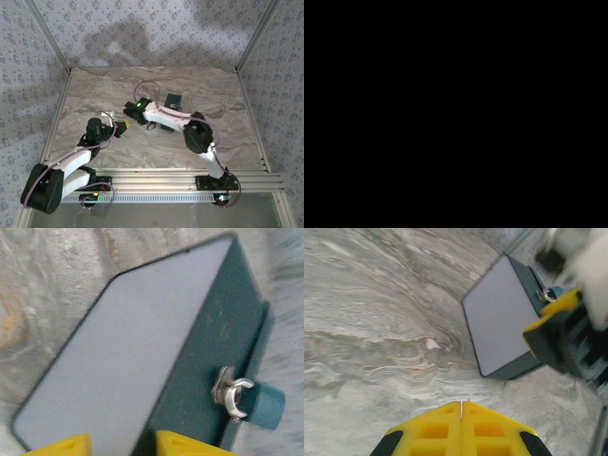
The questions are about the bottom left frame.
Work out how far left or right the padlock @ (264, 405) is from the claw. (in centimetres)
right by 7.8 cm
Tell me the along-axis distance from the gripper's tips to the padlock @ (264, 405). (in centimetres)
about 3.0 cm
